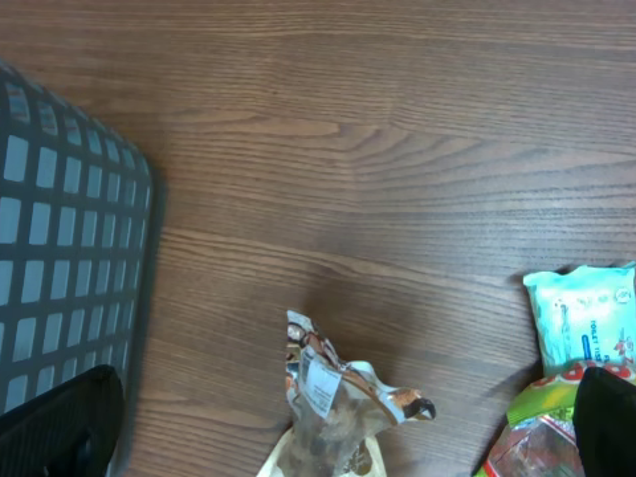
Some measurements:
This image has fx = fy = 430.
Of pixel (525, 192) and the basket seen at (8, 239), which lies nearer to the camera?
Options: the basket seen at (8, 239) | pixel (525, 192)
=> the basket seen at (8, 239)
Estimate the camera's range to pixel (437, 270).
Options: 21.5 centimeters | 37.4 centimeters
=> 37.4 centimeters
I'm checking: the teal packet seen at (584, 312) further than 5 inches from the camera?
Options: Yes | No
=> Yes
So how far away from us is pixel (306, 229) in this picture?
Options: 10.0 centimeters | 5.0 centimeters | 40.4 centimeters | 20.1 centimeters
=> 40.4 centimeters
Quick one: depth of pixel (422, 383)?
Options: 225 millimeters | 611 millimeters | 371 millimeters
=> 371 millimeters
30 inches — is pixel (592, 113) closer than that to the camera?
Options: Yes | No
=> Yes
